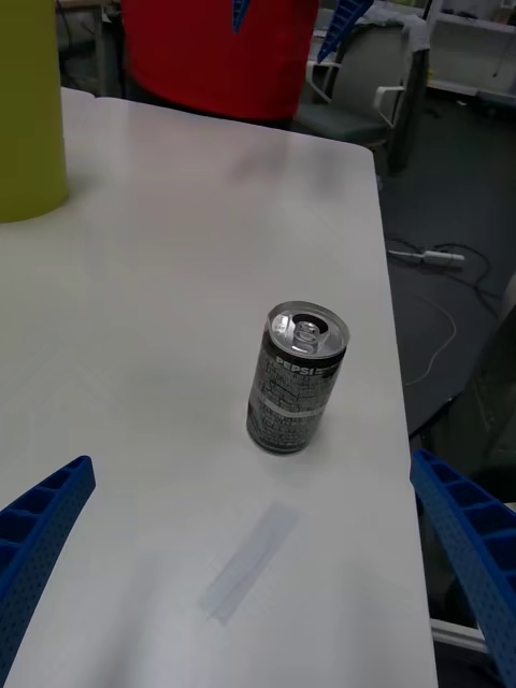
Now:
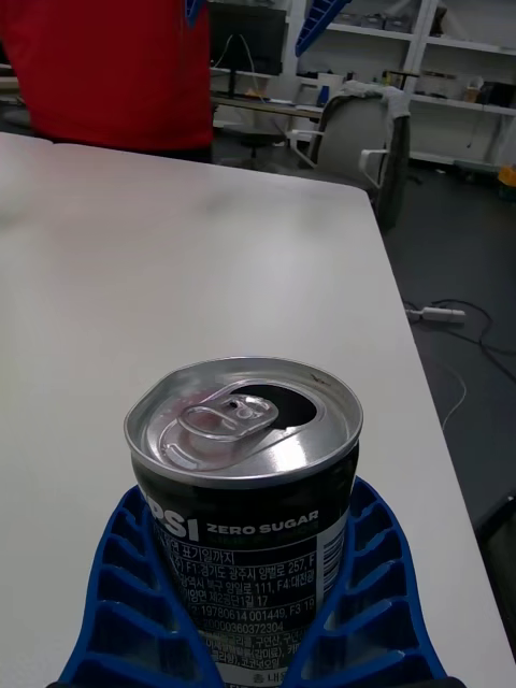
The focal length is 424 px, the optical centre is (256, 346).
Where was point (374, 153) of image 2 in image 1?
[390, 90]
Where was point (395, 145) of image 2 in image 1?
[412, 82]
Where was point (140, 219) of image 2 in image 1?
[185, 182]
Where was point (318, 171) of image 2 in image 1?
[332, 108]
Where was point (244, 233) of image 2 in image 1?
[268, 196]
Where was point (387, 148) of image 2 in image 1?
[404, 85]
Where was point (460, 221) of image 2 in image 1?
[474, 162]
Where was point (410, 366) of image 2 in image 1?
[382, 306]
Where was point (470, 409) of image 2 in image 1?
[457, 347]
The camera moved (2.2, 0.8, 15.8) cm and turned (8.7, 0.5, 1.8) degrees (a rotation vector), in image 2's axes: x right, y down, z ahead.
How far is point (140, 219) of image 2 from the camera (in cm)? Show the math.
In image 1: (185, 182)
Lens distortion: small
Corrected for the turn = (185, 182) rotated by (-8.7, -0.5, -1.8) degrees = (181, 254)
Disparity in x = 181 - 140 = 41 px
Pixels from centre = 181 - 256 = -75 px
Depth = (focal length · move right - pixels from centre · move ahead) / disparity = (424 · 2.2 - (-75) · 15.8) / 41 = (932.8 - (-1185)) / 41 = 2117.8 / 41 = 51.7 cm
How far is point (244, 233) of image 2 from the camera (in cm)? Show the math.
In image 1: (268, 196)
Lens distortion: small
Corrected for the turn = (268, 196) rotated by (-8.7, -0.5, -1.8) degrees = (260, 265)
Disparity in y = 265 - 233 = 32 px
Pixels from centre = 265 - 346 = -81 px
Depth = (focal length · move down - pixels from centre · move ahead) / disparity = (424 · 0.8 - (-81) · 15.8) / 32 = (339.2 - (-1279.8)) / 32 = 1619 / 32 = 50.6 cm
